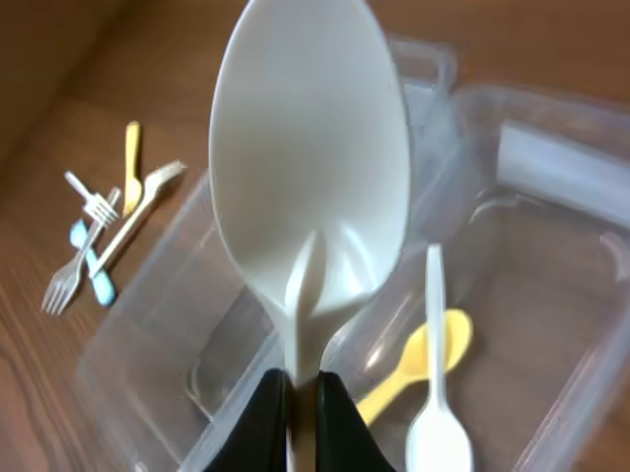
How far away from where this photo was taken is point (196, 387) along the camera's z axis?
358 millimetres

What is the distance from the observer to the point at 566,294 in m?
0.269

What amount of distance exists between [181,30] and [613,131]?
1.949ft

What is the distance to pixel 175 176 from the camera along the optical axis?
485 millimetres

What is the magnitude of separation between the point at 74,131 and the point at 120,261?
11.68 inches

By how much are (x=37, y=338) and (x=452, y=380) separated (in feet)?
1.493

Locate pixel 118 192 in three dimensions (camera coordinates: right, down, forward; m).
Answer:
(-0.244, -0.055, 0.520)

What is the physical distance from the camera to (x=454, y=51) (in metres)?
0.386

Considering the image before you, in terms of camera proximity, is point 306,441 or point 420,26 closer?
point 306,441

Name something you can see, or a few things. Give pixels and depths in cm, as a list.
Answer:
- yellow spoon (420, 361): 27.8 cm

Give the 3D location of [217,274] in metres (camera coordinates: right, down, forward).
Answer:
(-0.092, 0.036, 0.398)

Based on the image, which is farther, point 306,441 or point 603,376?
point 603,376

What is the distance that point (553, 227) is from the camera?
28.8cm

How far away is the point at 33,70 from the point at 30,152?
0.153 metres

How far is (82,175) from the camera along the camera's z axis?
22.80 inches

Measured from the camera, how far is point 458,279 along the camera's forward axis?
0.301 m

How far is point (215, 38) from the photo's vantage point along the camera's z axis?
570 mm

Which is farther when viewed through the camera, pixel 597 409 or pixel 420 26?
pixel 420 26
